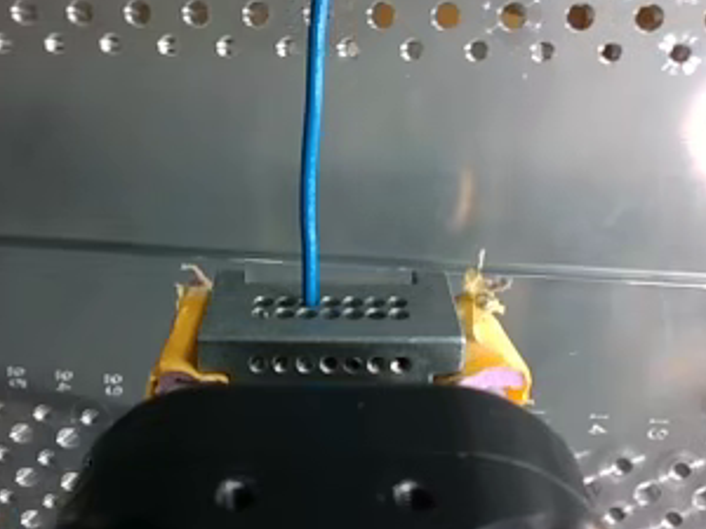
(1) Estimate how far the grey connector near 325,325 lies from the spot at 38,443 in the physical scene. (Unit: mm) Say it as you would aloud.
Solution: Two hundred forty-eight millimetres.
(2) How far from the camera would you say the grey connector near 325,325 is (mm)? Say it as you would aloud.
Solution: One hundred twelve millimetres.
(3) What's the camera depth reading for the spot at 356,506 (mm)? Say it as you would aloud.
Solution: Seventy-two millimetres.
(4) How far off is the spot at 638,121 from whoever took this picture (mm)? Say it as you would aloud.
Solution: Two hundred forty-two millimetres.
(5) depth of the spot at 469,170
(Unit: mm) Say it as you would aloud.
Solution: Two hundred fifty-four millimetres.
